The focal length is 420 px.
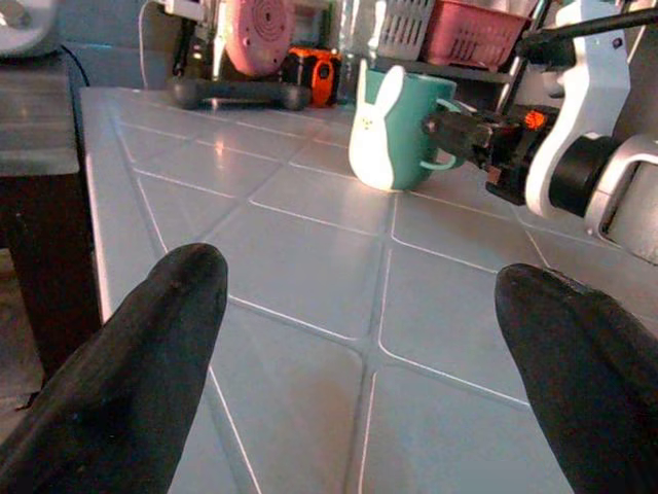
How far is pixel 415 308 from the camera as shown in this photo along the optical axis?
214 millimetres

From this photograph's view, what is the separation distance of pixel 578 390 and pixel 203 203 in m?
0.264

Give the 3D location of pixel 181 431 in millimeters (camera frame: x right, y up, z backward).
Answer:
(-27, -34, -76)

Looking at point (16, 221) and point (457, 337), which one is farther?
point (16, 221)

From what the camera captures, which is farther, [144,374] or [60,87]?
[60,87]

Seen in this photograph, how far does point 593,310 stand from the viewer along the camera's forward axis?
74 mm

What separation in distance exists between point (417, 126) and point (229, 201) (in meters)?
0.151

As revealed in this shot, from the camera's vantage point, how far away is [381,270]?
9.61 inches

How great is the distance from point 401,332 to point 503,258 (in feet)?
0.402

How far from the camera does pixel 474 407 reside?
16.1 cm

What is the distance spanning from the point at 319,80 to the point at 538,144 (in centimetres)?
49.1

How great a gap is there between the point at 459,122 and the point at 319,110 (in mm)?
426

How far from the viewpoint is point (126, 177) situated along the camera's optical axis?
31.7 centimetres

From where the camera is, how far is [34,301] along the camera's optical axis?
1.339ft

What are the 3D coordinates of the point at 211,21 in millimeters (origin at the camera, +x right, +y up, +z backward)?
(-202, 375, -694)

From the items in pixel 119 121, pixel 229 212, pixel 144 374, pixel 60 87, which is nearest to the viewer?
pixel 144 374

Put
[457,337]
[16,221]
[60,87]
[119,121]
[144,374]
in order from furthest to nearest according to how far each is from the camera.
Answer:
[60,87] > [119,121] > [16,221] > [457,337] > [144,374]

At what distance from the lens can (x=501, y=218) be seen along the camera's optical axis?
349 millimetres

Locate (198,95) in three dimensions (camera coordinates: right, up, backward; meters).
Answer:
(-0.175, 0.197, -0.545)

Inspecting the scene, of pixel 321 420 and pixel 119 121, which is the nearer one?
pixel 321 420

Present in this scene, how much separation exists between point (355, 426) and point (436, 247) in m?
0.161

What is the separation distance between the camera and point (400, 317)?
20.6 centimetres

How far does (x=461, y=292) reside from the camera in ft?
0.767
